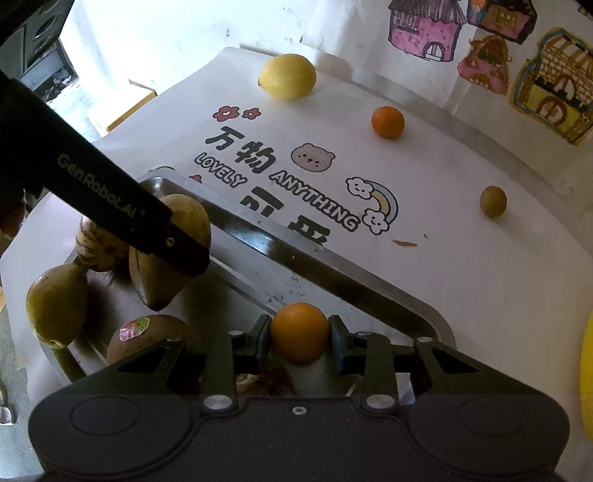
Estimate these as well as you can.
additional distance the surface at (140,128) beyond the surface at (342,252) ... 8.3 cm
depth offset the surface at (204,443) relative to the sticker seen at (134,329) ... -9.2 cm
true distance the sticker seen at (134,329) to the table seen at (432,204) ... 24.1 cm
